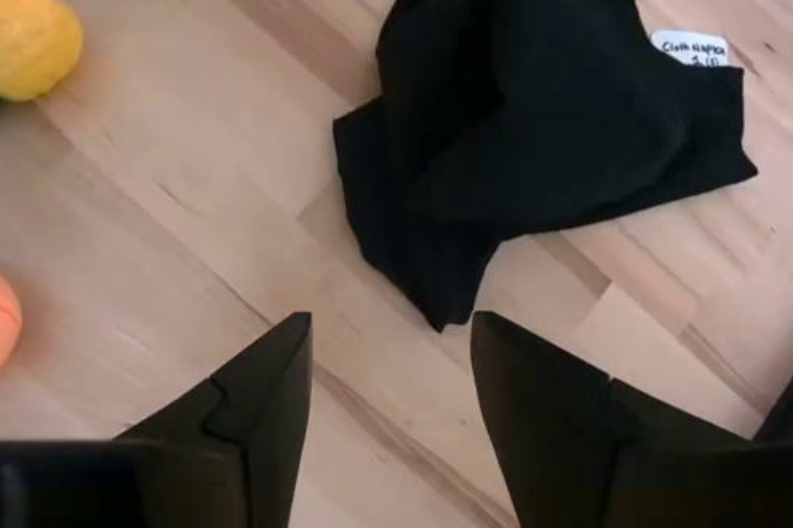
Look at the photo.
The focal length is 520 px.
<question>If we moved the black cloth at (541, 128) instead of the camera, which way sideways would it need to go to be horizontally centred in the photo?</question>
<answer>left</answer>
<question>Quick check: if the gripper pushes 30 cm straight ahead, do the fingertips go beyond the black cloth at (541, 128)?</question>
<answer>yes</answer>
